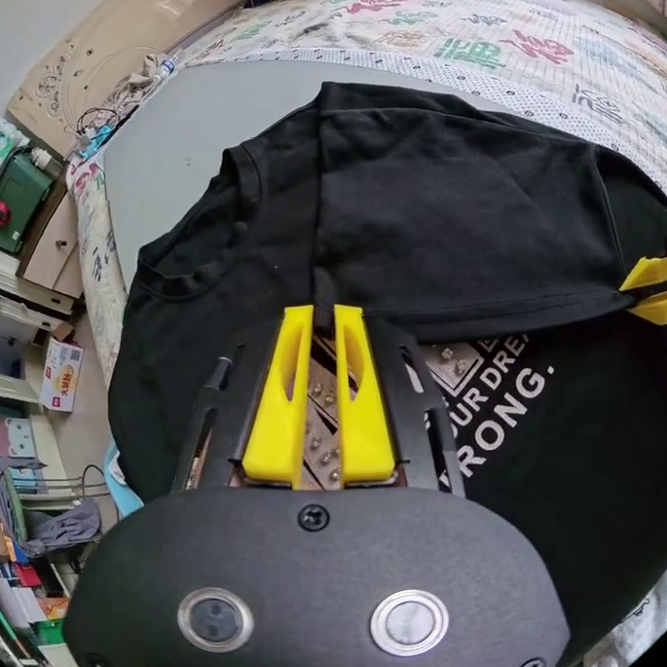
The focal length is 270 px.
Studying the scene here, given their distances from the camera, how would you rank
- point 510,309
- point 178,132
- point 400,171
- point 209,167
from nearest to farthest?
1. point 510,309
2. point 400,171
3. point 209,167
4. point 178,132

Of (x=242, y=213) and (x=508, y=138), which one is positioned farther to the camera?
(x=242, y=213)

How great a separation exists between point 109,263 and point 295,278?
506mm

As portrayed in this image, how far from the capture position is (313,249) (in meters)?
0.256

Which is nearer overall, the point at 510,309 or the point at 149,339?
the point at 510,309

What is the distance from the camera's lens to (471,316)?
0.193 meters

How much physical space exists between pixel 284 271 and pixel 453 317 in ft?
0.533

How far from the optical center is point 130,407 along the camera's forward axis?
315 millimetres

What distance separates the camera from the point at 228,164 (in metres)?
0.325

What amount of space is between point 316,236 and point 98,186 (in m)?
0.991

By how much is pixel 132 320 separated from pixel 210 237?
0.572 ft

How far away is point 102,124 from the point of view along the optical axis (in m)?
0.816

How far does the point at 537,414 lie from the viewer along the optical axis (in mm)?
166

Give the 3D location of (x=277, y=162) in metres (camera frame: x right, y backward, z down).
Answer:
(-0.072, -0.302, -0.219)

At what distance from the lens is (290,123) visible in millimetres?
315

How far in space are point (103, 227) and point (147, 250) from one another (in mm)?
398

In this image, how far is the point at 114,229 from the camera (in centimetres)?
45.1

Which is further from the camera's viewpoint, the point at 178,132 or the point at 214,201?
the point at 178,132

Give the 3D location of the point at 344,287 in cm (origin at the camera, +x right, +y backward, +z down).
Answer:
(0.9, -23.3, -3.9)

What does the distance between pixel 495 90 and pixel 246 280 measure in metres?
0.424

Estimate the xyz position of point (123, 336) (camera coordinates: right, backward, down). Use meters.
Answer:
(-0.324, -0.347, 0.013)

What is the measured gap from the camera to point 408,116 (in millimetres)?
239

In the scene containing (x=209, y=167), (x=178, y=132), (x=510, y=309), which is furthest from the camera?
(x=178, y=132)
